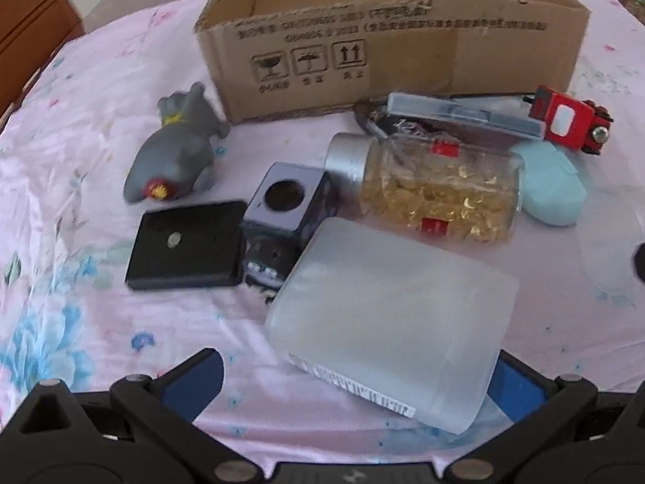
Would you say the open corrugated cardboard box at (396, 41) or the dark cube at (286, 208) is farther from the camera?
Farther: the open corrugated cardboard box
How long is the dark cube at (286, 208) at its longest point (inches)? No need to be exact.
Around 2 inches, longest side.
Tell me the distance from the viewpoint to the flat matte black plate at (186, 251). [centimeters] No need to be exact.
About 20 centimeters.
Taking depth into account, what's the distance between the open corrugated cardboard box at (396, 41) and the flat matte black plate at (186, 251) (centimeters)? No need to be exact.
About 17 centimeters.
